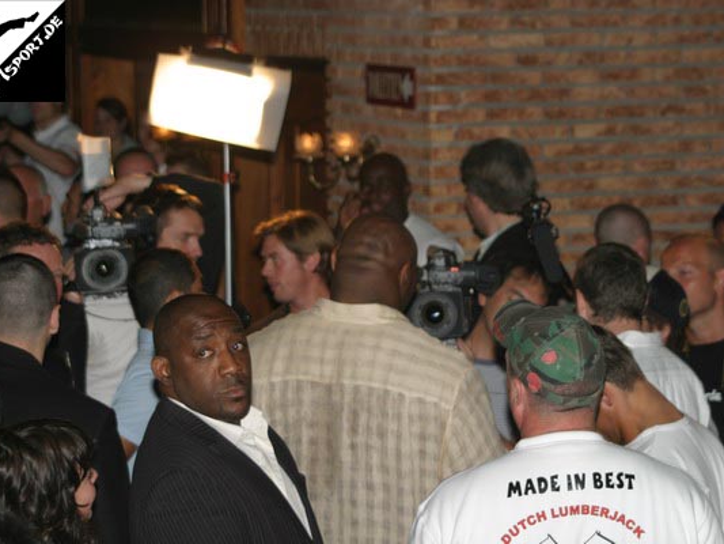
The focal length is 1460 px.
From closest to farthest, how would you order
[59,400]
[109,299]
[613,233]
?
[59,400]
[109,299]
[613,233]

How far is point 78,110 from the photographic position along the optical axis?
13.3 meters

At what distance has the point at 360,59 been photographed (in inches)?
351

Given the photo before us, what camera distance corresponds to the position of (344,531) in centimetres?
451

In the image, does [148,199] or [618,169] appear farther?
[618,169]

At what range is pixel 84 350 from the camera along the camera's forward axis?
6.06 metres

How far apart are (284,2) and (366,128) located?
4.90 feet

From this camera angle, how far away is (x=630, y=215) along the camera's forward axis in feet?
23.8

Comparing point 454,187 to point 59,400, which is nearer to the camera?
point 59,400

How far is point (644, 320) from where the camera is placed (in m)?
5.28

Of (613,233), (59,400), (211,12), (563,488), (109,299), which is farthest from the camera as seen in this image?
(211,12)

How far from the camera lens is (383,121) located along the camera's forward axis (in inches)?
340

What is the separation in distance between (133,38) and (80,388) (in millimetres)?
6449

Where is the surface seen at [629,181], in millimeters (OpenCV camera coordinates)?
(1565, -528, 8506)

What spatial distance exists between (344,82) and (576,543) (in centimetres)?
617

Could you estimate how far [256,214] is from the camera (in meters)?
10.3

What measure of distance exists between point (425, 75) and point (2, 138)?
393 cm

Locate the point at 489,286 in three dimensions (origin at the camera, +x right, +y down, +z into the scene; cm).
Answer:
(49, 6, 562)

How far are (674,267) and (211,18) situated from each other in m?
5.43

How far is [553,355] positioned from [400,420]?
44.8 inches

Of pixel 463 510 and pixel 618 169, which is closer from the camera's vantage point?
pixel 463 510

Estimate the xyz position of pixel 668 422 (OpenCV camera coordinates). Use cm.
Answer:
(86, 42, 407)

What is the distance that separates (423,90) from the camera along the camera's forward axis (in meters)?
8.15
